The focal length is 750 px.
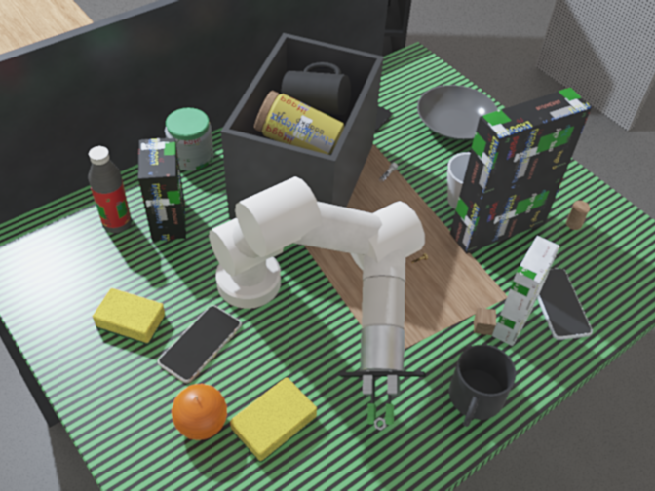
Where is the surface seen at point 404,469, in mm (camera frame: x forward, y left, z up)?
(1112, -114, -334)

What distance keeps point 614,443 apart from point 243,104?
1.560 meters

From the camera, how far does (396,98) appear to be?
1.665 metres

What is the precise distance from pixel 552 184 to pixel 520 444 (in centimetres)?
108.0

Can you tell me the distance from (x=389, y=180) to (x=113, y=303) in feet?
1.930

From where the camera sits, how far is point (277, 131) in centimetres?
126.0

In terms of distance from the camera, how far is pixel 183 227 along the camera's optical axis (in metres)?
1.356

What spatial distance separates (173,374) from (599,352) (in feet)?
2.338

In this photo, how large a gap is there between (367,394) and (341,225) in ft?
0.811

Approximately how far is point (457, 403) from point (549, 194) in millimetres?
445

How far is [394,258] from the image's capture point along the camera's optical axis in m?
1.119

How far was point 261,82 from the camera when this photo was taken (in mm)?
1352

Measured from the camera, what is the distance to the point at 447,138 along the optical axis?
158.7 centimetres

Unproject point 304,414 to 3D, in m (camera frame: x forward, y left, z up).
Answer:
(1.129, 0.035, -0.256)

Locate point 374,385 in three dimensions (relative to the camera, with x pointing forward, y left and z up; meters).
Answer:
(1.091, -0.069, -0.205)

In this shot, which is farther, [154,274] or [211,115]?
[211,115]

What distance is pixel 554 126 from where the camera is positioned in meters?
1.207

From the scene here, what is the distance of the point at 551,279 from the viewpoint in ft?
4.410

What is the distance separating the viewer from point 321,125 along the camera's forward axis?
125.5 centimetres
